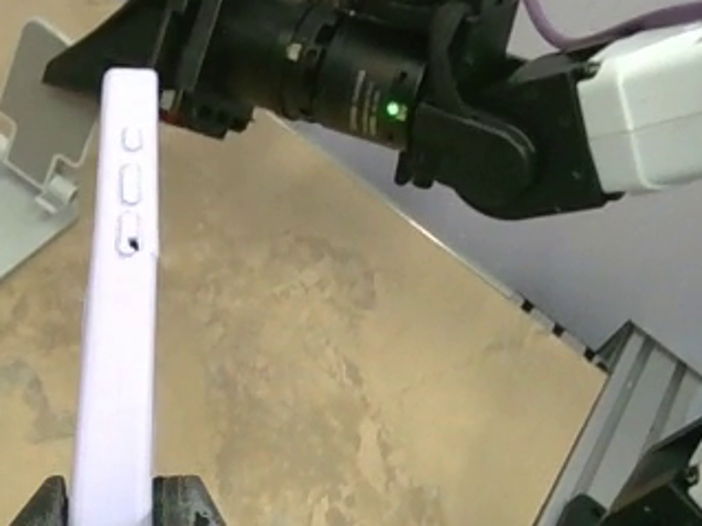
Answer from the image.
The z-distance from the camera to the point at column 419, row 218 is 79.4 cm.
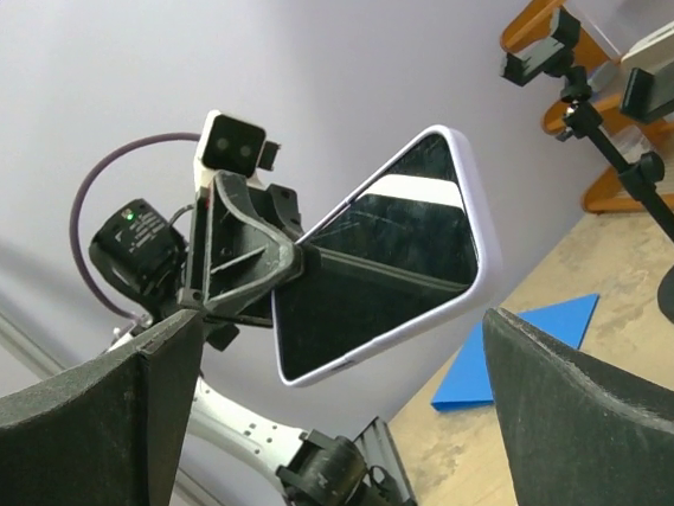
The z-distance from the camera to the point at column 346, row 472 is 55.4 cm.
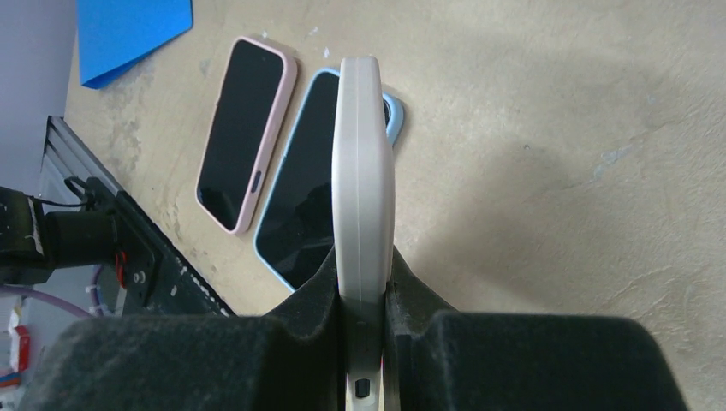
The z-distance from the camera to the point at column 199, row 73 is 34.6 cm.
